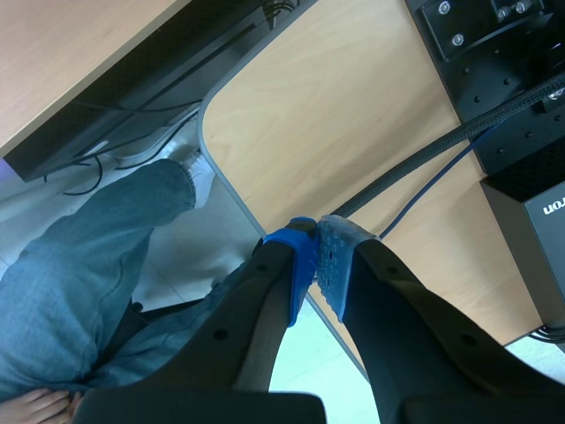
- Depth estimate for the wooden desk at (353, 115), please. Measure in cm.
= 35.3
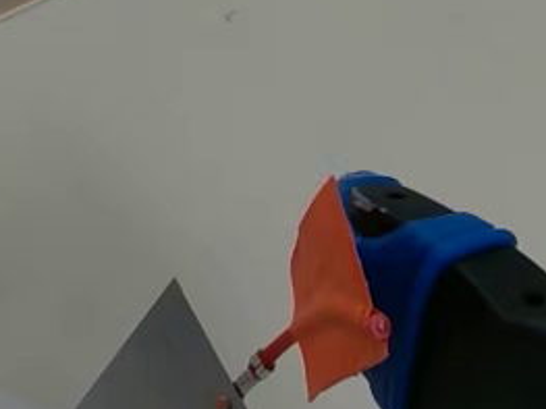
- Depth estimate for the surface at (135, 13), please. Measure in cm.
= 34.8
